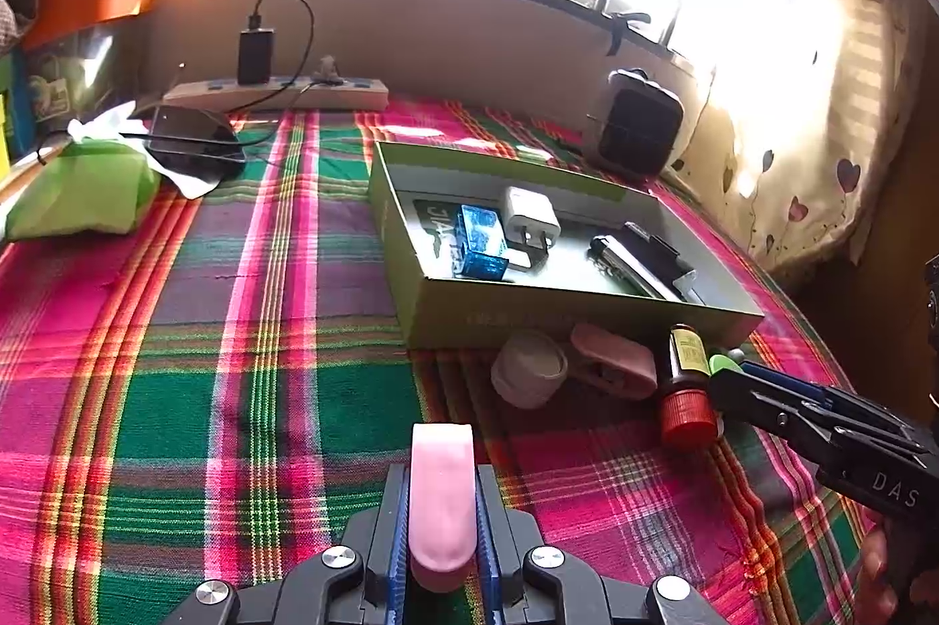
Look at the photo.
[request] is the white jar less than 10 millimetres across
[reply] No
[request] i want the white jar @ (530,369) where the pink clip @ (615,359) is. how far left/right, up/down and forward/back in camera terms? (Unit: mm) Use signs: + is right and up and forward.
[reply] [40, 4, 11]
